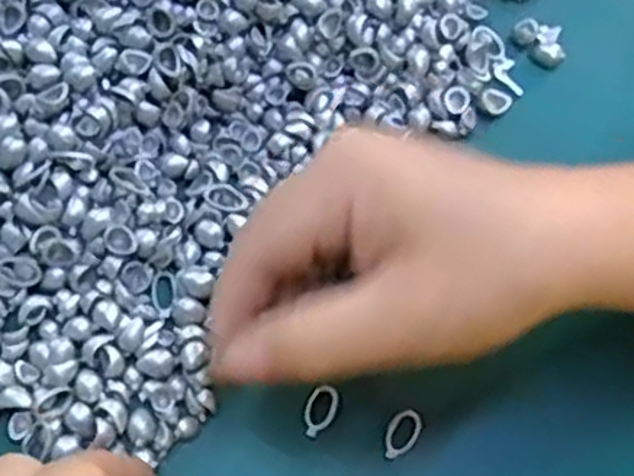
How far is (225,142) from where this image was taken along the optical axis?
13.43 inches

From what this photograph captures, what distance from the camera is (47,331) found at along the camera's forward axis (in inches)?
11.94

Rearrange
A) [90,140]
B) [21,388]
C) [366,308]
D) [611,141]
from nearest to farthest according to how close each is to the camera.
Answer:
1. [366,308]
2. [21,388]
3. [90,140]
4. [611,141]

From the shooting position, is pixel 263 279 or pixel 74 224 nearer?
pixel 263 279

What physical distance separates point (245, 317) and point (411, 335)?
0.158 ft

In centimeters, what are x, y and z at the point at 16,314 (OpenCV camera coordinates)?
(-10.4, 2.7, 30.4)

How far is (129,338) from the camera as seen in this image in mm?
303

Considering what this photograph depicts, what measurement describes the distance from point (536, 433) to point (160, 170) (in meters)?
0.16

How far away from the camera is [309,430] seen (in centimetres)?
30.1

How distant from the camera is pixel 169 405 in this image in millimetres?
297

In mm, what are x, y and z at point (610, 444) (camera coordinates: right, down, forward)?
(100, 71, 313)

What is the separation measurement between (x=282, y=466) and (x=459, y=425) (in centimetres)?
6.2

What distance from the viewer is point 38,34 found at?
330 millimetres

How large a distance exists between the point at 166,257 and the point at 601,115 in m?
0.19

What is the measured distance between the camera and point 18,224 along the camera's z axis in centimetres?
31.0

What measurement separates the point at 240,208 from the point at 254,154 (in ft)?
0.09

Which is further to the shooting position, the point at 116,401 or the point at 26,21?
the point at 26,21

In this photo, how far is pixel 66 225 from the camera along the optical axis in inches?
12.42

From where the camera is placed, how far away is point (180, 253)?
1.054 ft

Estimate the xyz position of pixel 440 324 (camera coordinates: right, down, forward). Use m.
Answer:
(0.033, 0.024, 0.246)

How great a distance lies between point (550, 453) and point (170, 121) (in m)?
0.18

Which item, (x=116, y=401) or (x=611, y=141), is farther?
(x=611, y=141)

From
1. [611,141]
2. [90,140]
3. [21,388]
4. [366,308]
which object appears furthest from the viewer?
[611,141]
